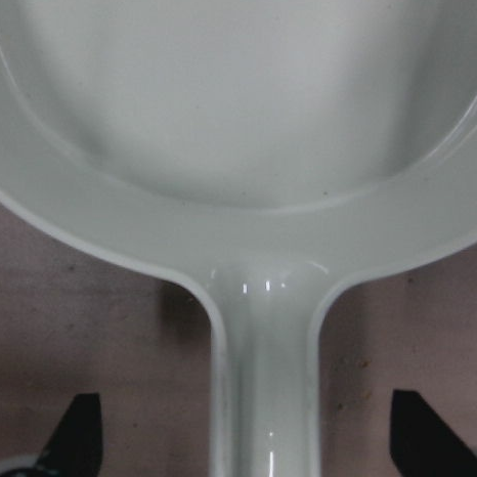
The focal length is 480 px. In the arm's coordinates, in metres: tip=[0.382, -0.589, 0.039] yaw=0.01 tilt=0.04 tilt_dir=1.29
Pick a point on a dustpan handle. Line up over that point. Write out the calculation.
Dustpan handle: at (267, 395)
Going straight down, the gripper lands at: (243, 402)
Offset right in the image ~ 0.005 m
Offset up in the image ~ 0.013 m
Image right, in the arm's axes = (cos(yaw), sin(yaw)) = (cos(0.01), sin(0.01)) = (1.000, 0.010)
Image up, in the arm's axes = (-sin(yaw), cos(yaw)) = (-0.010, 1.000)
Move = offset right * image right + offset up * image up = 0.005 * (1.000, 0.010) + 0.013 * (-0.010, 1.000) = (0.005, 0.013) m
New position = tip + move = (0.382, -0.589) + (0.005, 0.013) = (0.387, -0.576) m
Distance to move = sqrt(0.005**2 + 0.013**2) = 0.014 m
Already lined up (within 0.02 m)? 0.014 < 0.02, so yes
